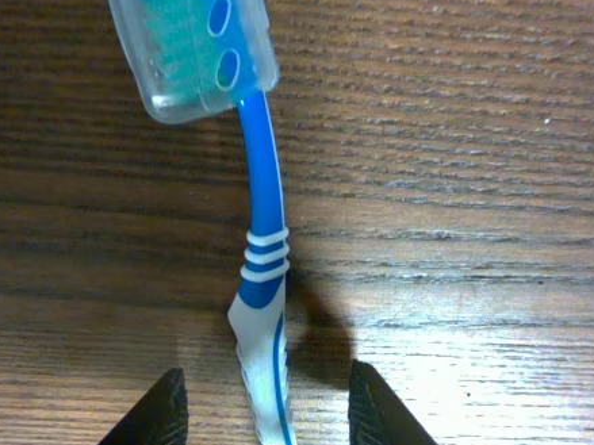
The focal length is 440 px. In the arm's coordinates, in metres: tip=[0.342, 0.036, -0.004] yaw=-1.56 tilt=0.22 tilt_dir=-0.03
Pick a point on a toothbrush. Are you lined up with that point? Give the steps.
Toothbrush: at (192, 31)
Spot straight below the gripper: (249, 386)
Gap right in the image: about -0.009 m
Gap up in the image: about 0.071 m
Image right, in the arm's axes = (cos(yaw), sin(yaw)) = (cos(-1.56), sin(-1.56)) = (0.011, -1.000)
Image up, in the arm's axes = (-sin(yaw), cos(yaw)) = (1.000, 0.011)
Move = gap right * image right + gap up * image up = -0.009 * (0.011, -1.000) + 0.071 * (1.000, 0.011) = (0.071, 0.010) m
Target = tip + move = (0.342, 0.036) + (0.071, 0.010) = (0.413, 0.046) m
Distance to move = sqrt(0.071^2 + 0.010^2) = 0.072 m
Lined up (within 0.02 m)? 0.072 >= 0.02, so no
